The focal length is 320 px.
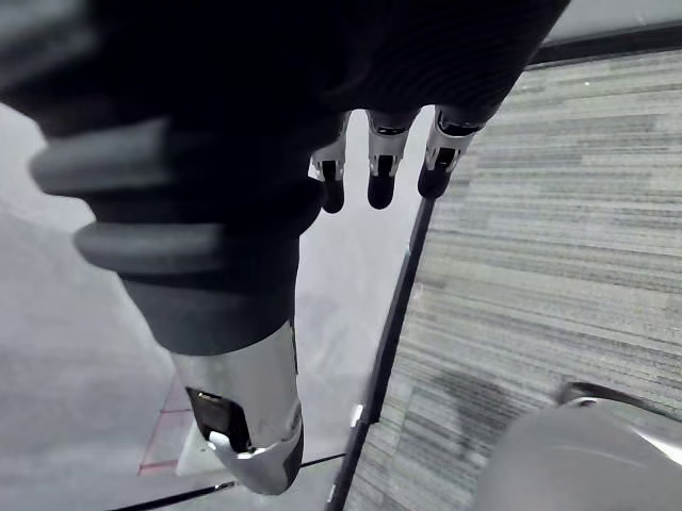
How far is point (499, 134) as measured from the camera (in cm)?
68.8

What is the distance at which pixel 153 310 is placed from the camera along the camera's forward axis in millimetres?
58

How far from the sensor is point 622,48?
0.582 metres

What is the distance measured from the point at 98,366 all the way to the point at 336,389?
37.6 centimetres

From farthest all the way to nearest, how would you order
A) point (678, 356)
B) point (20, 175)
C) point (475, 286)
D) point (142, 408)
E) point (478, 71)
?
point (475, 286)
point (678, 356)
point (142, 408)
point (20, 175)
point (478, 71)

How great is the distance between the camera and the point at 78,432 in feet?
0.884

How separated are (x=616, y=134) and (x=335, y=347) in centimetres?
61.8

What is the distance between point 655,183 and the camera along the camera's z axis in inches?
20.17

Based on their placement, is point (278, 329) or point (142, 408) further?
point (142, 408)

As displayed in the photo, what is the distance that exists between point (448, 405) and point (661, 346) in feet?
1.067

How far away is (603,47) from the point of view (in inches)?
23.44

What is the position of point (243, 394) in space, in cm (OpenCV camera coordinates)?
(-1.8, 2.6, 6.6)

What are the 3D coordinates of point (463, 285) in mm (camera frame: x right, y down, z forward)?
(262, 38, 641)

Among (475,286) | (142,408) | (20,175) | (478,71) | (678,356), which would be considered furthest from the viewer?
(475,286)

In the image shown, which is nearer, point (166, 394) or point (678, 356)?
point (166, 394)

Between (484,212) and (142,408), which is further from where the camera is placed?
(484,212)

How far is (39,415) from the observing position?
0.810 ft

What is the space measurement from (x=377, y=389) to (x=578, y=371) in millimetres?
340

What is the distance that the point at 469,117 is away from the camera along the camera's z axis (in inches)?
4.12

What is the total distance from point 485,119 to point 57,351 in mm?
320

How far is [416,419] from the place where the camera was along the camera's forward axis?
61.8 centimetres

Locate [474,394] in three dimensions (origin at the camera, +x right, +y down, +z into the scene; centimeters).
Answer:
(25.5, 22.8, 57.4)

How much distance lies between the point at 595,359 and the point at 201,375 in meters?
0.623
